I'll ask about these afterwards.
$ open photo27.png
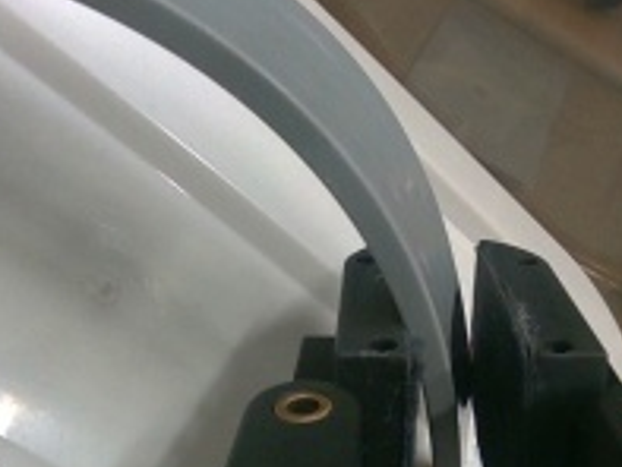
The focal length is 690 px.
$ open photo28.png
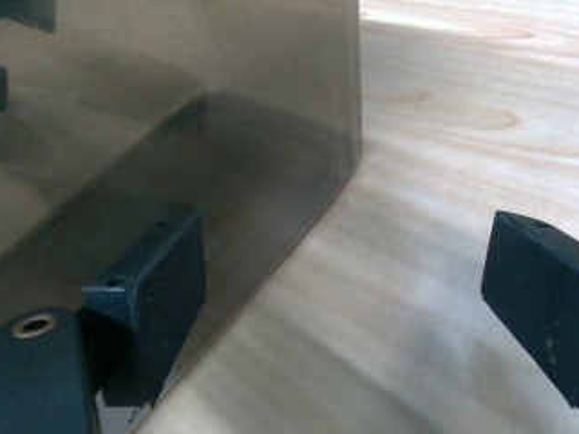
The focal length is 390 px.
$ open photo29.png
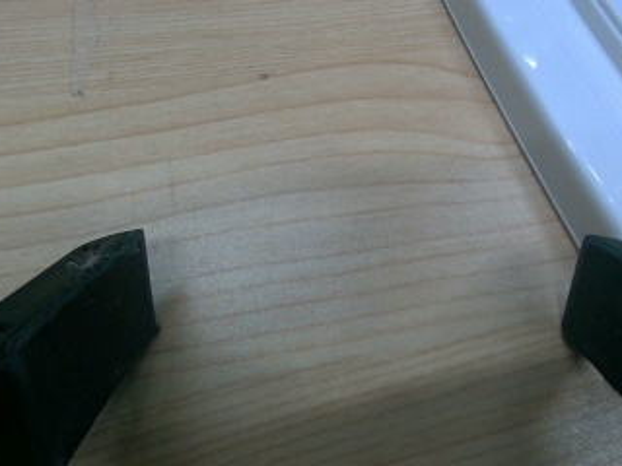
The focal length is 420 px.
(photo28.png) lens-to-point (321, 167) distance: 152 mm.
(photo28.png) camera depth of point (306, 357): 128 mm.
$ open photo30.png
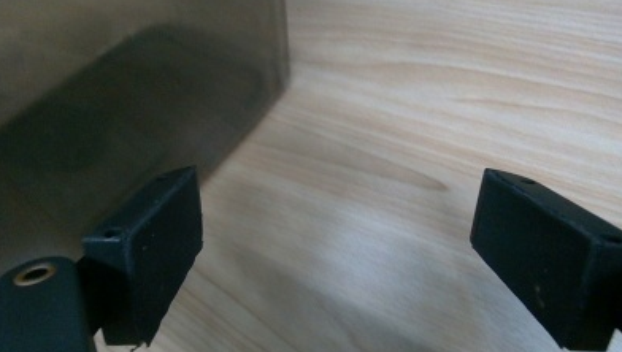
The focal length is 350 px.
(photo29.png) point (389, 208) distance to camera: 108 mm.
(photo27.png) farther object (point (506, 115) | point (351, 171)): Point (506, 115).
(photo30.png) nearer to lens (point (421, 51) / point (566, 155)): Point (566, 155).
